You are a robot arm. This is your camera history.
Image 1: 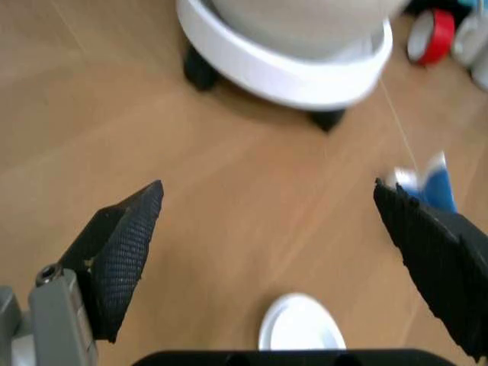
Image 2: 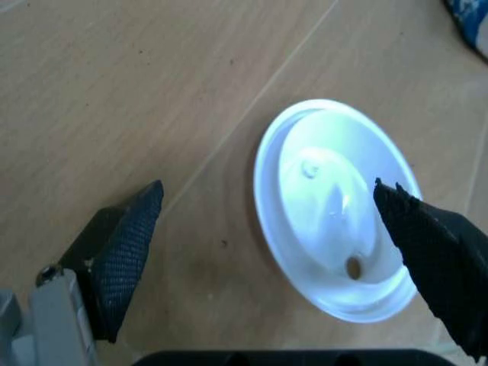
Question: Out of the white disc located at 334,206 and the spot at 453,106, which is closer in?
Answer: the white disc located at 334,206

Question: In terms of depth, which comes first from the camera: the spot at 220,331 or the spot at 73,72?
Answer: the spot at 220,331

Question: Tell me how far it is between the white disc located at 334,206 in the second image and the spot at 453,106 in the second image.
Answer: 152 millimetres

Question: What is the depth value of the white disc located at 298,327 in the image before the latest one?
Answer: 269 millimetres

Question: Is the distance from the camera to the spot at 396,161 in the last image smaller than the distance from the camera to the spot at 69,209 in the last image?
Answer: nope

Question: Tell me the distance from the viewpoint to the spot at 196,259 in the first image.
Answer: 298 millimetres

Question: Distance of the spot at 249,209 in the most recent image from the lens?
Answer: 146 millimetres

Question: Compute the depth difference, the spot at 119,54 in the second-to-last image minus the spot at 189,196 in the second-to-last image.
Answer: 112 millimetres

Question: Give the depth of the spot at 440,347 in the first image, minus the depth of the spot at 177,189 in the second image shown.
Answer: 161 millimetres

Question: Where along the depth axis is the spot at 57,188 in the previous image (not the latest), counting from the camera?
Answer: 307 millimetres

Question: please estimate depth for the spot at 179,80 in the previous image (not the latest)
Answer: 445 millimetres

